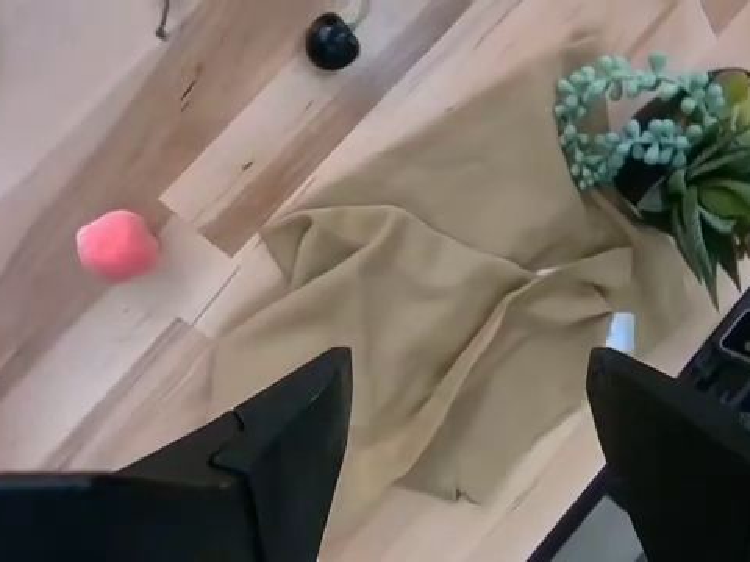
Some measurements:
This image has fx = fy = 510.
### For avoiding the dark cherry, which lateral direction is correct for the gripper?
right

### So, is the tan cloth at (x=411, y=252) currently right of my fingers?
no

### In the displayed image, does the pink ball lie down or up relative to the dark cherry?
down

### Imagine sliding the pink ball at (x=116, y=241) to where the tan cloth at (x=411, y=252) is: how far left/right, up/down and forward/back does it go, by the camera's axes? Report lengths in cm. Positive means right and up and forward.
+12.8, -0.1, +6.2

